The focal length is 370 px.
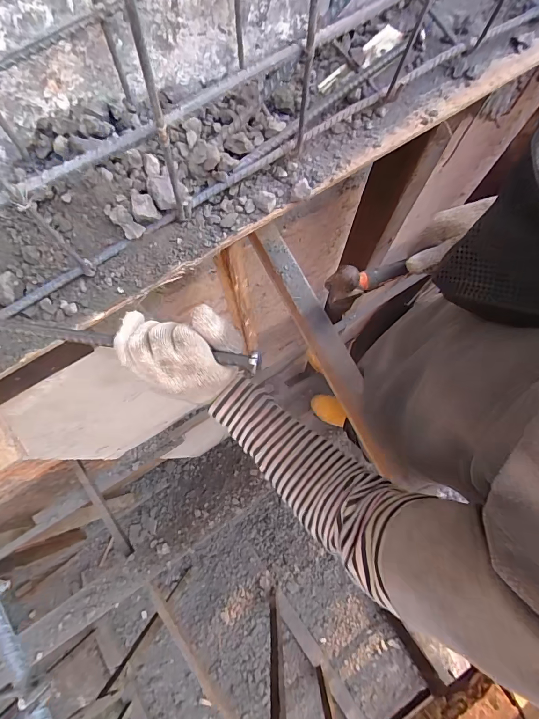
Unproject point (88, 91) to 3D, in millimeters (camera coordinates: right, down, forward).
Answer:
(-204, -302, 413)

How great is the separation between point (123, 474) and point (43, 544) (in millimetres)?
1384

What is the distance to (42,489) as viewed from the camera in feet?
6.086

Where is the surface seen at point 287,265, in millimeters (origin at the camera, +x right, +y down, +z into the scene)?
(29, -154, 596)

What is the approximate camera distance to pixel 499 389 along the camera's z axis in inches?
9.15

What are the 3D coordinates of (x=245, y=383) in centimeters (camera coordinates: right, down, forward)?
(-2.7, 2.7, 41.6)

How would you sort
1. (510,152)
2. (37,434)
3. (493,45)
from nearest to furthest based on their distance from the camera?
(493,45), (37,434), (510,152)

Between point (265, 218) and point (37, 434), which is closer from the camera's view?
point (265, 218)

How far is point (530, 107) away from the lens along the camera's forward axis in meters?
1.118

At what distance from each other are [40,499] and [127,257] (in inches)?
75.86

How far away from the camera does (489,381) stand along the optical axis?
24.2 cm

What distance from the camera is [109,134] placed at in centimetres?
40.5

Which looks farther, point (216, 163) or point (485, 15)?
point (485, 15)

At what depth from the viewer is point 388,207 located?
1.161m

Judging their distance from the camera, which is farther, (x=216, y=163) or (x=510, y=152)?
(x=510, y=152)

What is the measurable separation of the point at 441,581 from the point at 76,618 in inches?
58.69

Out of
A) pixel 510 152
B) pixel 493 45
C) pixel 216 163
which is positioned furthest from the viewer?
pixel 510 152

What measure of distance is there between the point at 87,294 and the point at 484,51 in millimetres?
637

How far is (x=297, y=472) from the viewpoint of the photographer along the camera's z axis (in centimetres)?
40.2

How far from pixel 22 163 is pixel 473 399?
530mm

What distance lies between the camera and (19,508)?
1.791 metres

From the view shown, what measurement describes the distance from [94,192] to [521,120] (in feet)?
4.484

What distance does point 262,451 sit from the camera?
16.02 inches
